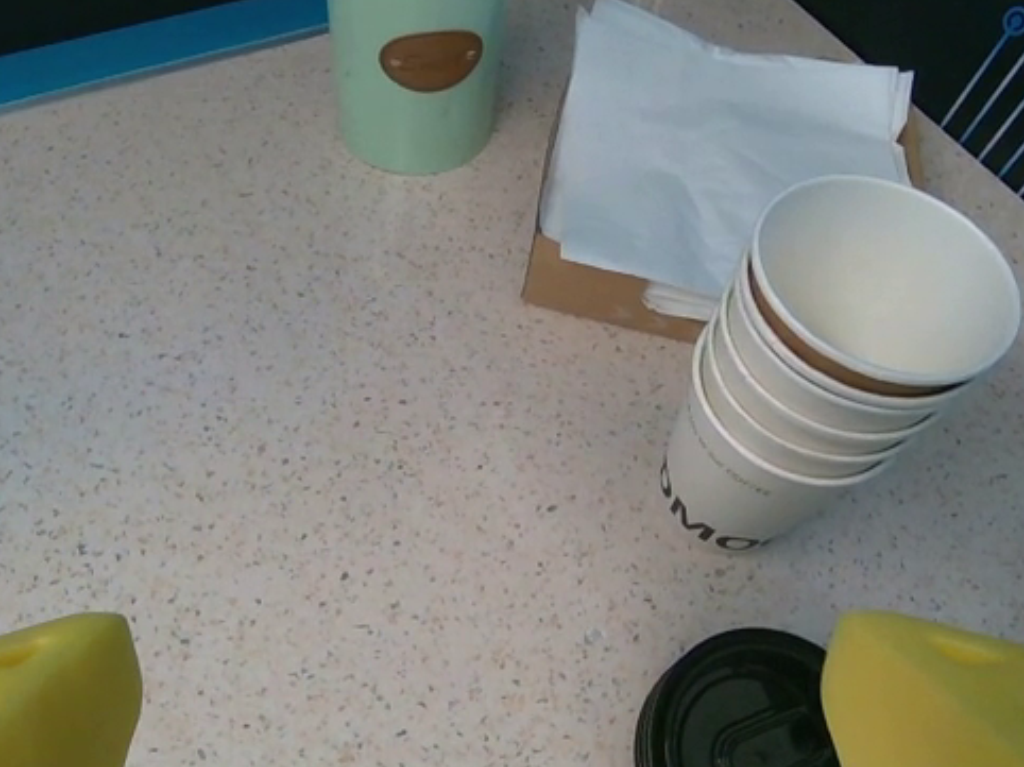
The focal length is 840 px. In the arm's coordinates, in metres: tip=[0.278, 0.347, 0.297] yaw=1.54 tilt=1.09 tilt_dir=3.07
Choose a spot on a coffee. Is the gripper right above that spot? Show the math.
Coffee: pixel (742, 753)
Where the gripper would land: below the image
Gap right in the image ≈ 0.122 m
Gap up in the image ≈ 0.033 m
Image right, in the arm's axes = (cos(yaw), sin(yaw)) = (cos(1.54), sin(1.54)) = (0.031, 1.000)
Image up, in the arm's axes = (-sin(yaw), cos(yaw)) = (-1.000, 0.031)
Move = gap right × image right + gap up × image up = 0.122 × (0.031, 1.000) + 0.033 × (-1.000, 0.031) = (-0.029, 0.123) m
New position = tip + move = (0.278, 0.347) + (-0.029, 0.123) = (0.249, 0.470) m
Length of the move = √((-0.029)² + 0.123²) = 0.126 m
Lined up (within 0.02 m)? 0.126 ≥ 0.02, so no
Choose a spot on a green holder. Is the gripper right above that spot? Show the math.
Green holder: pixel (417, 30)
Where the gripper would land: below the image
Gap right in the image ≈ -0.016 m
Gap up in the image ≈ 0.373 m
Image right, in the arm's axes = (cos(yaw), sin(yaw)) = (cos(1.54), sin(1.54)) = (0.031, 1.000)
Image up, in the arm's axes = (-sin(yaw), cos(yaw)) = (-1.000, 0.031)
Move = gap right × image right + gap up × image up = -0.016 × (0.031, 1.000) + 0.373 × (-1.000, 0.031) = (-0.373, -0.004) m
New position = tip + move = (0.278, 0.347) + (-0.373, -0.004) = (-0.095, 0.343) m
Length of the move = √((-0.373)² + (-0.004)²) = 0.373 m
Lined up (within 0.02 m)? 0.373 ≥ 0.02, so no
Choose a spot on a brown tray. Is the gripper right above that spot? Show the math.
Brown tray: pixel (583, 279)
Where the gripper would land: below the image
Gap right in the image ≈ 0.078 m
Gap up in the image ≈ 0.265 m
Image right, in the arm's axes = (cos(yaw), sin(yaw)) = (cos(1.54), sin(1.54)) = (0.031, 1.000)
Image up, in the arm's axes = (-sin(yaw), cos(yaw)) = (-1.000, 0.031)
Move = gap right × image right + gap up × image up = 0.078 × (0.031, 1.000) + 0.265 × (-1.000, 0.031) = (-0.263, 0.086) m
New position = tip + move = (0.278, 0.347) + (-0.263, 0.086) = (0.015, 0.433) m
Length of the move = √((-0.263)² + 0.086²) = 0.277 m
Lined up (within 0.02 m)? 0.277 ≥ 0.02, so no
